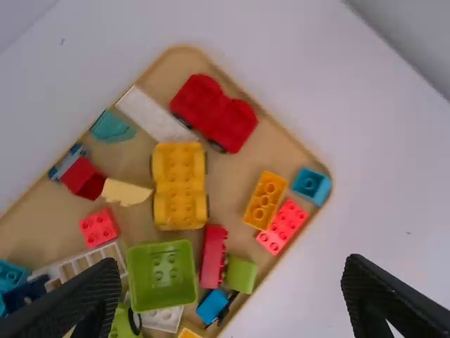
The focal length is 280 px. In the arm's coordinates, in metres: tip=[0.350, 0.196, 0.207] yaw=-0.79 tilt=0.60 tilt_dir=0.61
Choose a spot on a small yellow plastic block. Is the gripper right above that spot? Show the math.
Small yellow plastic block: pixel (271, 186)
Going straight down, the gripper lands at: (210, 229)
Offset right in the image ≈ 0.072 m
Offset up in the image ≈ 0.047 m
Image right, in the arm's axes = (cos(yaw), sin(yaw)) = (cos(-0.79), sin(-0.79)) = (0.704, -0.710)
Image up, in the arm's axes = (-sin(yaw), cos(yaw)) = (0.710, 0.704)
Move = offset right × image right + offset up × image up = 0.072 × (0.704, -0.710) + 0.047 × (0.710, 0.704) = (0.084, -0.018) m
Goal = tip + move = (0.350, 0.196) + (0.084, -0.018) = (0.434, 0.178) m
Length of the move = √(0.084² + (-0.018)²) = 0.086 m
Lined up (within 0.02 m)? 0.086 ≥ 0.02, so no
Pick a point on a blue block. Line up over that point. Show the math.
Blue block: pixel (313, 184)
Going straight down, the gripper lands at: (210, 229)
Offset right in the image ≈ 0.122 m
Offset up in the image ≈ 0.049 m
Image right, in the arm's axes = (cos(yaw), sin(yaw)) = (cos(-0.79), sin(-0.79)) = (0.704, -0.710)
Image up, in the arm's axes = (-sin(yaw), cos(yaw)) = (0.710, 0.704)
Move = offset right × image right + offset up × image up = 0.122 × (0.704, -0.710) + 0.049 × (0.710, 0.704) = (0.121, -0.052) m
Goal = tip + move = (0.350, 0.196) + (0.121, -0.052) = (0.471, 0.144) m
Length of the move = √(0.121² + (-0.052)²) = 0.132 m
Already lined up (within 0.02 m)? 0.132 ≥ 0.02, so no
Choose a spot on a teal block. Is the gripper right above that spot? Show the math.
Teal block: pixel (110, 129)
Going straight down, the gripper lands at: (210, 229)
Offset right in the image ≈ -0.108 m
Offset up in the image ≈ 0.107 m
Image right, in the arm's axes = (cos(yaw), sin(yaw)) = (cos(-0.79), sin(-0.79)) = (0.704, -0.710)
Image up, in the arm's axes = (-sin(yaw), cos(yaw)) = (0.710, 0.704)
Move = offset right × image right + offset up × image up = -0.108 × (0.704, -0.710) + 0.107 × (0.710, 0.704) = (0.000, 0.152) m
Goal = tip + move = (0.350, 0.196) + (0.000, 0.152) = (0.350, 0.348) m
Length of the move = √(0.000² + 0.152²) = 0.152 m
Lined up (within 0.02 m)? 0.152 ≥ 0.02, so no
